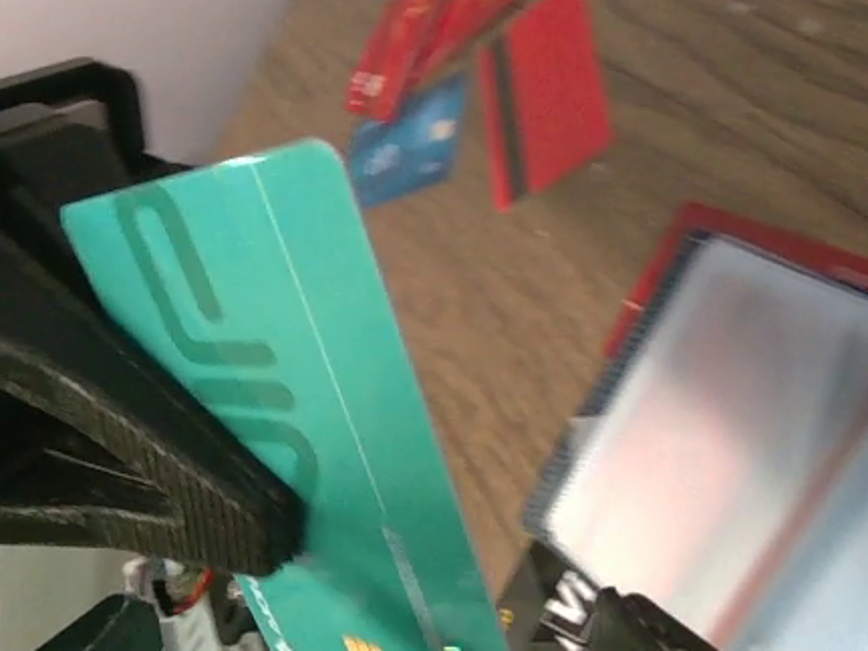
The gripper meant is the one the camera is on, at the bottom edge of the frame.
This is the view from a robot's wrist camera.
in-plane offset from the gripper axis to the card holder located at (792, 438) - right 10 centimeters, then down 2 centimeters
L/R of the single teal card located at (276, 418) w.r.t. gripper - left
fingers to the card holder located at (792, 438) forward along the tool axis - 8 centimeters
